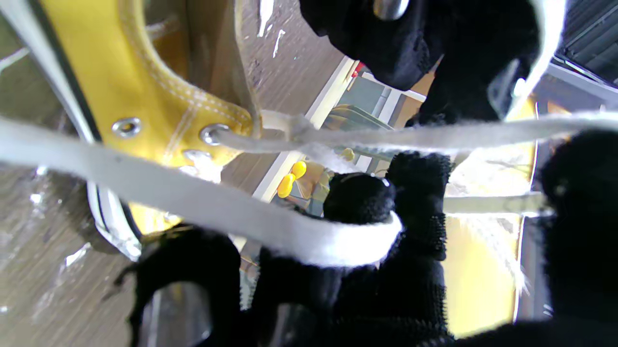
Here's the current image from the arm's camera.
what is distance of the spot at pixel x=102, y=300 to the camera
1) 0.120 meters
2) 0.201 meters
Answer:
2
Can you estimate how far the spot at pixel x=363, y=218 is from the spot at pixel x=238, y=207?
1) 0.016 meters
2) 0.064 meters
3) 0.008 meters
4) 0.032 meters
Answer:
4
Along the viewing direction, how far away is the spot at pixel x=108, y=225?
1) 0.147 meters
2) 0.285 meters
Answer:
1
Range to the spot at pixel x=363, y=218?
1) 0.069 meters
2) 0.031 meters
3) 0.046 meters
4) 0.020 meters
Answer:
1
So how much further back is the spot at pixel x=56, y=285 than the spot at pixel x=211, y=198, then?
1) 0.089 meters
2) 0.062 meters
Answer:
1
